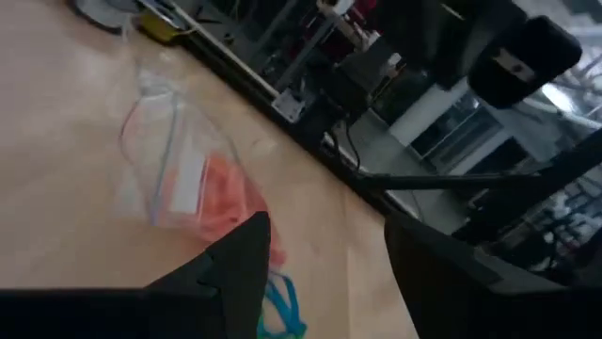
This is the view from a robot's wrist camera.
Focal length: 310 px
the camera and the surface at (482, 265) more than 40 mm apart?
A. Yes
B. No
A.
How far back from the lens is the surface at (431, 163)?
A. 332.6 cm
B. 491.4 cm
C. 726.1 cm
B.
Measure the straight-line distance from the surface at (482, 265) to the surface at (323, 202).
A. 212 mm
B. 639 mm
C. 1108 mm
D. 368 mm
D.
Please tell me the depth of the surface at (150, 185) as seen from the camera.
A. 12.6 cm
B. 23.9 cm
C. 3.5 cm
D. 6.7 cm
B.
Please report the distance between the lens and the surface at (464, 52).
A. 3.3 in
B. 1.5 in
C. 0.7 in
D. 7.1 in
D.
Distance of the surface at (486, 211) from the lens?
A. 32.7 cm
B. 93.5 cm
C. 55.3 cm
C.
